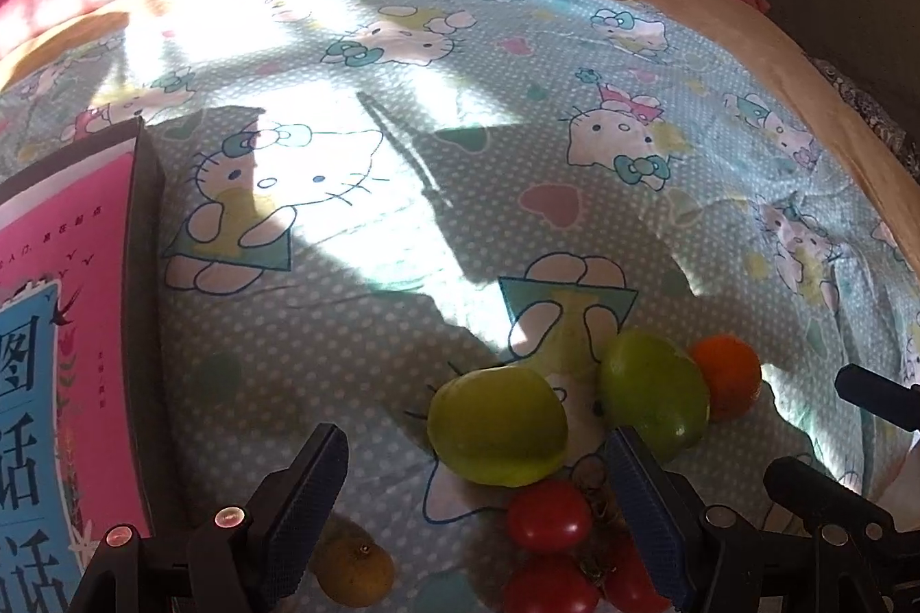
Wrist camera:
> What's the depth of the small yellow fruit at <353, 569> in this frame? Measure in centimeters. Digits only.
10.3
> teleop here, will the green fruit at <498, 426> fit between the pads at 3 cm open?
no
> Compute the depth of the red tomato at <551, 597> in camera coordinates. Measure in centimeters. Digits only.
10.7
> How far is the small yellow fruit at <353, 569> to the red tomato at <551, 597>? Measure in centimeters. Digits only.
5.9
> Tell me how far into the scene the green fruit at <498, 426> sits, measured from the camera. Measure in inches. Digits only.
4.7
